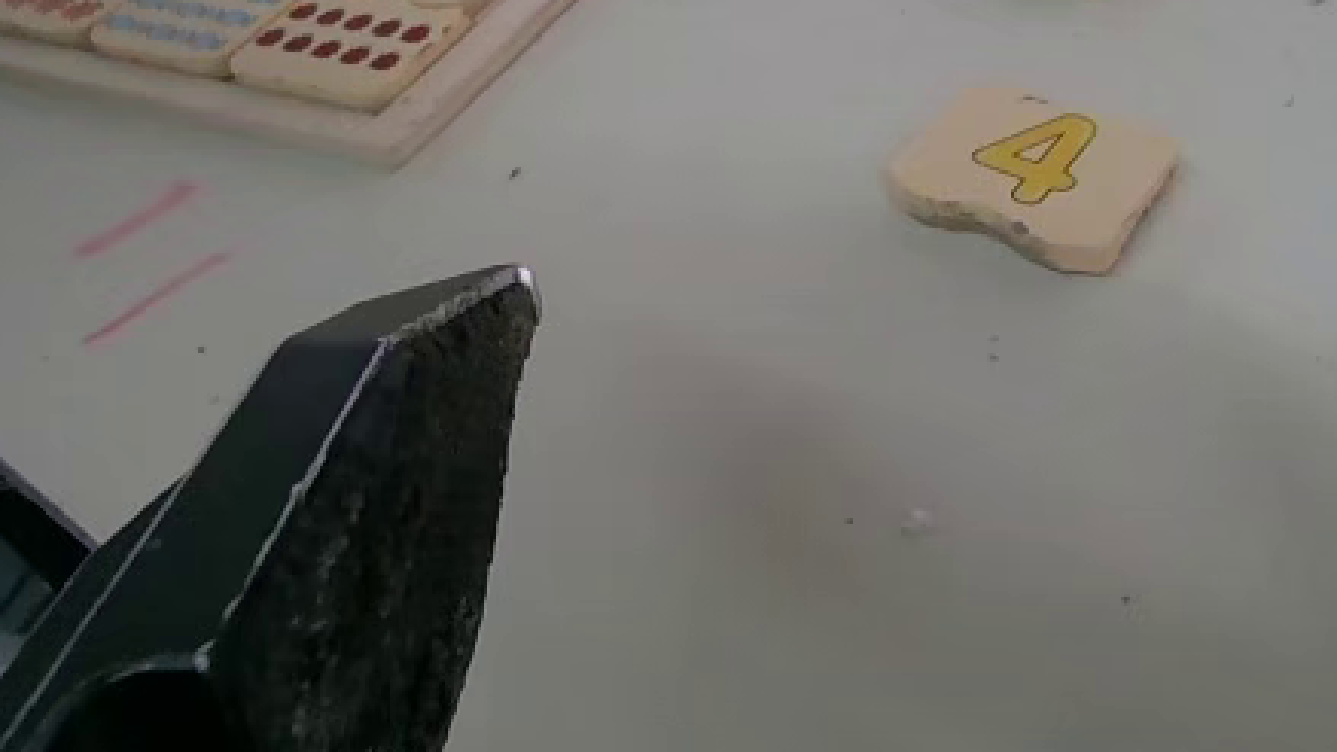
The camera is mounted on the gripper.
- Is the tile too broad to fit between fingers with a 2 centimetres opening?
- Yes.
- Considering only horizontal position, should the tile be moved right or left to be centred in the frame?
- Left.
